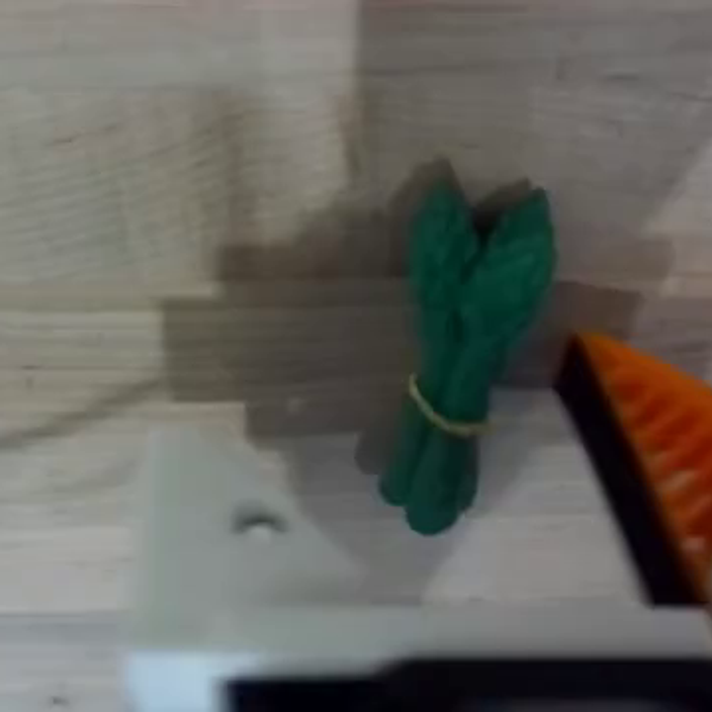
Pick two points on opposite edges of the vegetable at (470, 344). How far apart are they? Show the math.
Real size: about 8.1 cm
Endpoints: (448, 528), (487, 215)
Size in pixels = sqrt((487 - 448)^2 + (528 - 215)^2) = 315 px
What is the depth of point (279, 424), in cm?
20.2
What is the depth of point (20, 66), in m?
0.153
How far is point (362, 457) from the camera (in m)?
0.209
